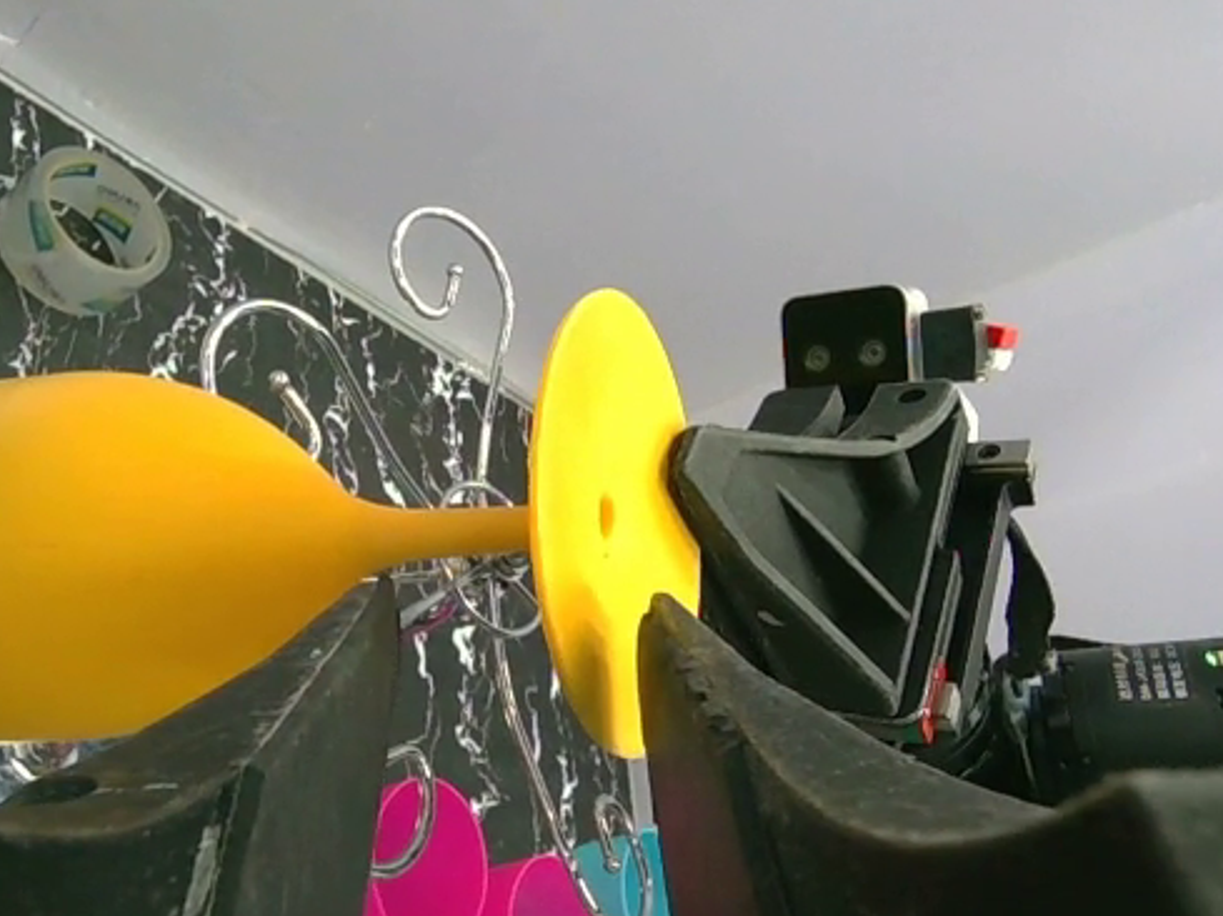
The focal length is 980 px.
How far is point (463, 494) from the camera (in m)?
0.875
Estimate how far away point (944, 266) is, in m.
0.937
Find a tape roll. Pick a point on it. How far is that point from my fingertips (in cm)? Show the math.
Where the fingertips would meet: at (512, 609), depth ≈ 14.9 cm
Tape roll: at (88, 276), depth ≈ 59.7 cm
Ahead = object depth − fingertip depth = 59.7 − 14.9 = 44.8 cm
Right of the fingertips ≈ -26.5 cm
Down from the fingertips ≈ -14.6 cm
Total distance = √(ahead² + right² + down²) = √(44.8² + (-26.5)² + (-14.6)²) = 54.1 cm
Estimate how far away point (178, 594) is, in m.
0.167
